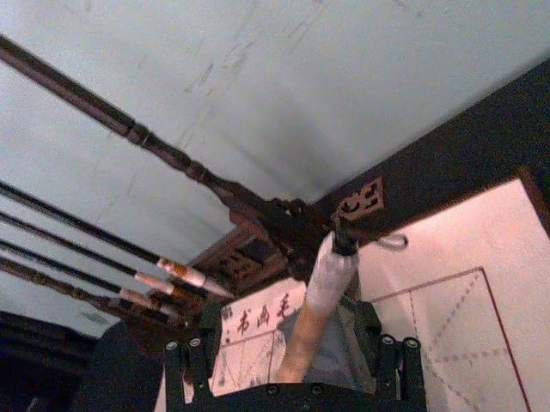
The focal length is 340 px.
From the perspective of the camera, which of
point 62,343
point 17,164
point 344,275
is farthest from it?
point 62,343

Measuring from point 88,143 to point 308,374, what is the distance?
329mm

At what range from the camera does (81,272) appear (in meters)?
0.314

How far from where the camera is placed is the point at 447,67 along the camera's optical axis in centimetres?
26.6

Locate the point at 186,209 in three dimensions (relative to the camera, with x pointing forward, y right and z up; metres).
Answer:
(0.447, -0.114, -0.005)

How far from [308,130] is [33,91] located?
26.8cm

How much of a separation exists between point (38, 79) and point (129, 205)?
29.2 cm

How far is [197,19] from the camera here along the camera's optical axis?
0.256 meters

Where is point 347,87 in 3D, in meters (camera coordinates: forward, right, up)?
(0.288, 0.064, 0.102)

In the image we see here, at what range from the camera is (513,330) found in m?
0.181

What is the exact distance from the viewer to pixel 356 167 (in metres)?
0.360

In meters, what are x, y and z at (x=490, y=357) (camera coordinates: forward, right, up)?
(0.183, 0.119, -0.083)

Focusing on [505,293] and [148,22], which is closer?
[505,293]

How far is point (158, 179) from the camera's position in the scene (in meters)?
0.406

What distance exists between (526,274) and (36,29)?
1.283 feet

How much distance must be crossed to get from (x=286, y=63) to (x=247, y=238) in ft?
0.480

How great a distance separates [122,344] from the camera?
0.712m

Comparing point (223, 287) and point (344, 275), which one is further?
point (223, 287)

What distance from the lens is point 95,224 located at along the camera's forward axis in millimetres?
497

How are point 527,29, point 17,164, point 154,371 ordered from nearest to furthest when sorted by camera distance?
1. point 527,29
2. point 17,164
3. point 154,371

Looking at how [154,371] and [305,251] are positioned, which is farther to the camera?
[154,371]

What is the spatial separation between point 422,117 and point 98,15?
282 millimetres

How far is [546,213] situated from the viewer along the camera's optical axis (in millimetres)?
193
